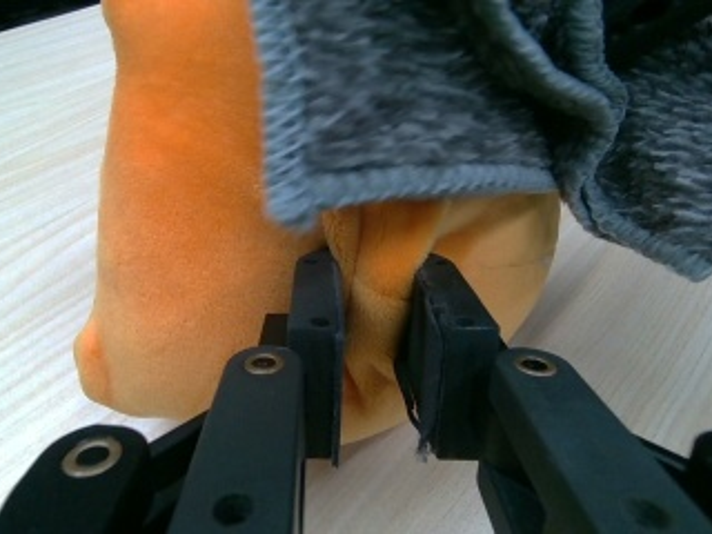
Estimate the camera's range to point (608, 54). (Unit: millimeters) 106mm.
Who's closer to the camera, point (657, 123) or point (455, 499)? Point (657, 123).
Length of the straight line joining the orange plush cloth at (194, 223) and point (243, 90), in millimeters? 32mm.
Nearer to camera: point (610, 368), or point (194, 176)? Point (194, 176).
